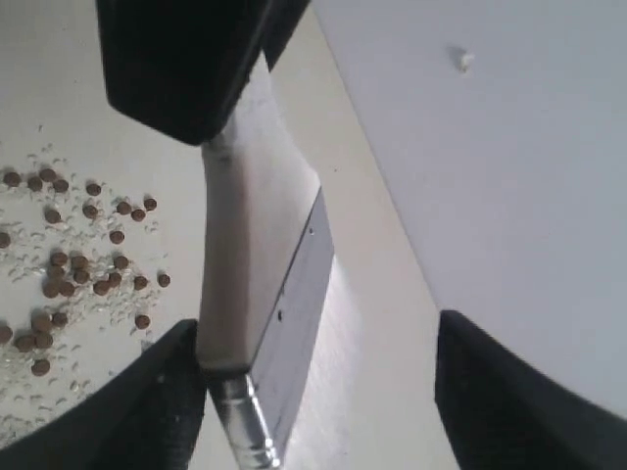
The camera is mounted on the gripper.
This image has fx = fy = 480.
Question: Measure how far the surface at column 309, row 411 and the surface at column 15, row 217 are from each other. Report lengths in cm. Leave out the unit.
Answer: 22.3

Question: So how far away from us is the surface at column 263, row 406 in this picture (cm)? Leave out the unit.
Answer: 10.0

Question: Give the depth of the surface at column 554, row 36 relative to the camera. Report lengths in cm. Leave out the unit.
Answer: 39.8

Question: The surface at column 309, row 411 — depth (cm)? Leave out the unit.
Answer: 34.2

